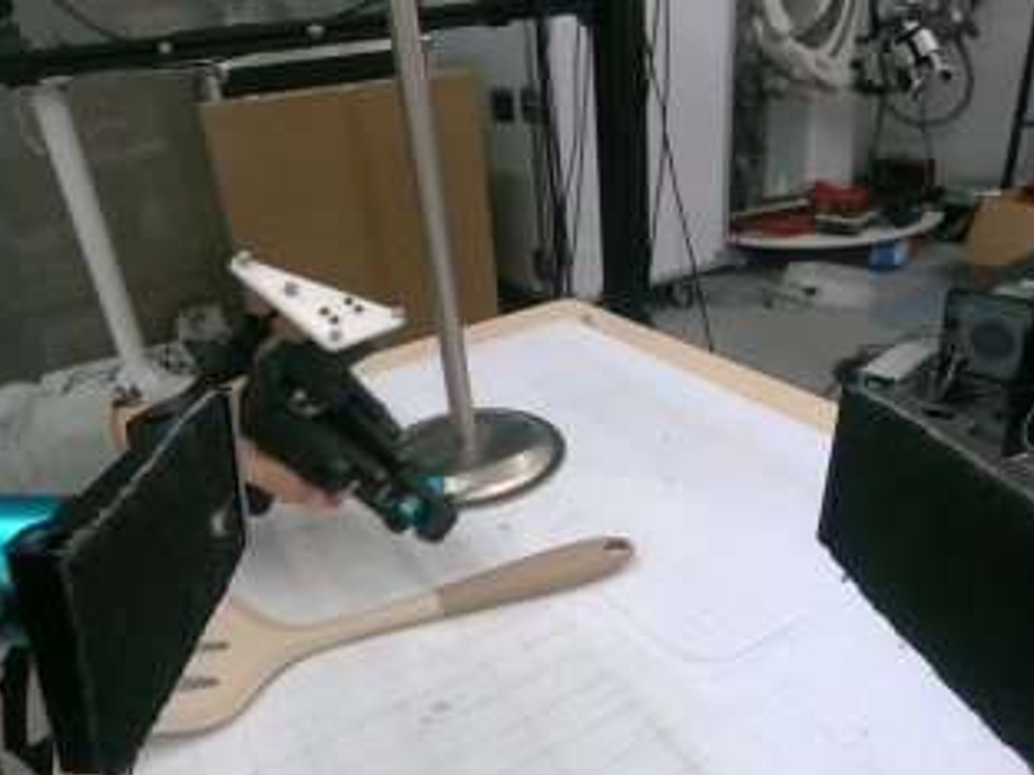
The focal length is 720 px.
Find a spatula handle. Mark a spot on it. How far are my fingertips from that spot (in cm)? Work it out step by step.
Where the fingertips would meet: pixel (514, 438), depth ~ 11.2 cm
Spatula handle: pixel (581, 561), depth ~ 40.5 cm
Ahead = object depth - fingertip depth = 40.5 - 11.2 = 29.3 cm
Right of the fingertips ~ 6.1 cm
Down from the fingertips ~ 8.6 cm
Straight-line distance = sqrt(ahead**2 + right**2 + down**2) = sqrt(29.3**2 + 6.1**2 + 8.6**2) = 31.1 cm
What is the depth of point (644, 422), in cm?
56.9
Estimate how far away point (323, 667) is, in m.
0.378
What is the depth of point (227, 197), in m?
1.916
